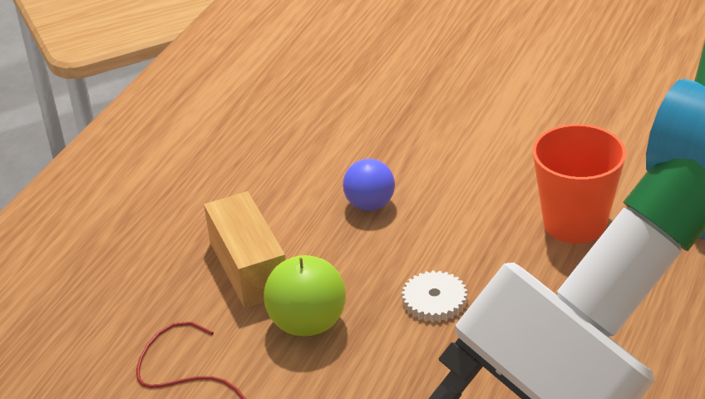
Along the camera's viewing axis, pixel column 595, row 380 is 86.5 centimeters out.
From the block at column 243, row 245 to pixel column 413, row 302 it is 15.8 centimeters.
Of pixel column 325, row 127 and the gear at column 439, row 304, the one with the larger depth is pixel column 325, row 127.
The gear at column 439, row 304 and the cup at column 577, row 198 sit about 15.6 centimeters from each other.
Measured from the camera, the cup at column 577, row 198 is 118.2 centimeters away.
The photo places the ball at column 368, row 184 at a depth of 124.8 centimeters.
